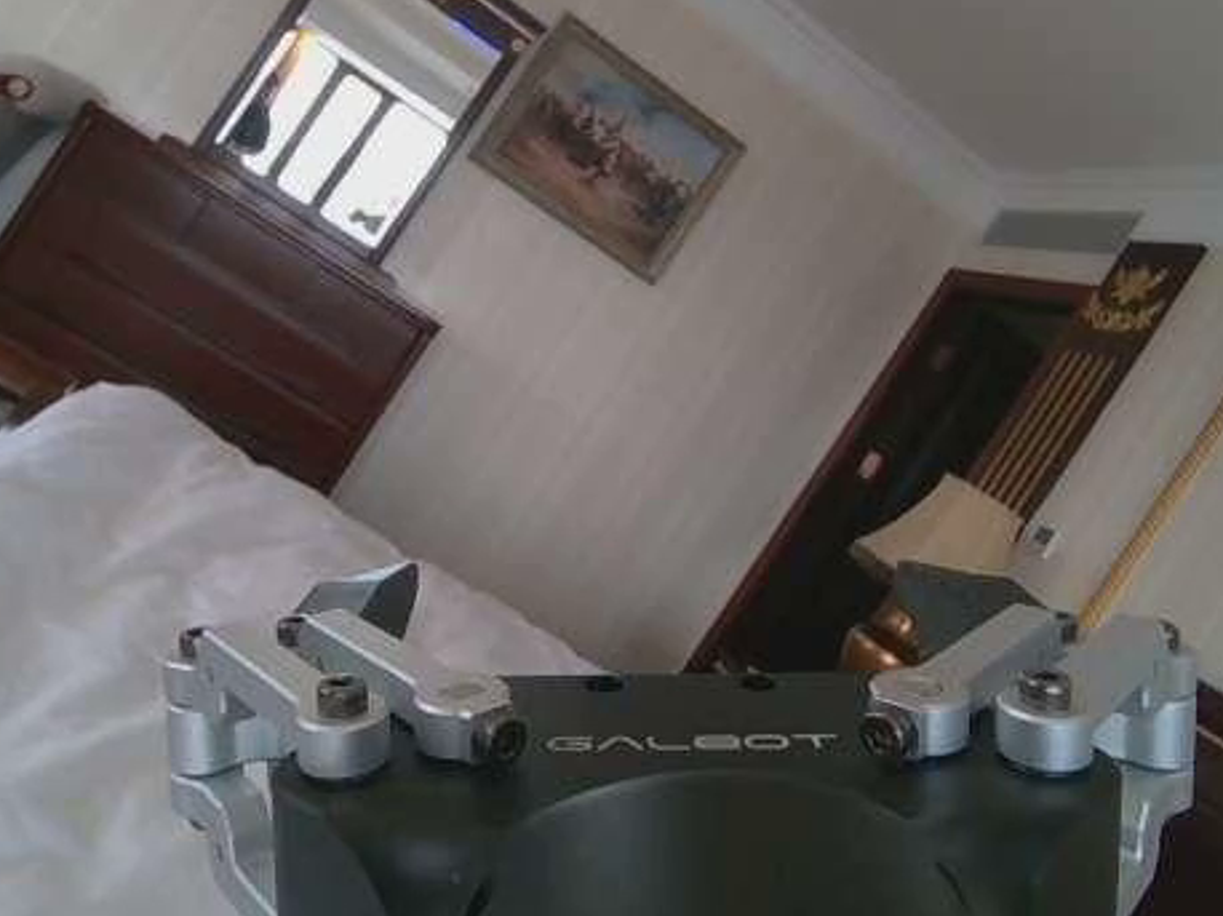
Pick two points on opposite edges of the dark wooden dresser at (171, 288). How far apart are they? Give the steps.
Actual size ≈ 110.8 cm
Opposite edges: (32, 196), (372, 422)
Size in pixels = √((372 - 32)² + (422 - 196)²) = 408 px
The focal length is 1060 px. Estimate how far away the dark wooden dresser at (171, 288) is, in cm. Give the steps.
Depth = focal length × actual size / size in pixels = 1060 × 110.8 / 408 = 287.9 cm
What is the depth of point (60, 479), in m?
1.114
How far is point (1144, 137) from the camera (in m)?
3.069
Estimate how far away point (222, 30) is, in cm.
330.3
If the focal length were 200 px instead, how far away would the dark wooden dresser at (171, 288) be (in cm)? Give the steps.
Depth = focal length × actual size / size in pixels = 200 × 110.8 / 408 = 54.3 cm
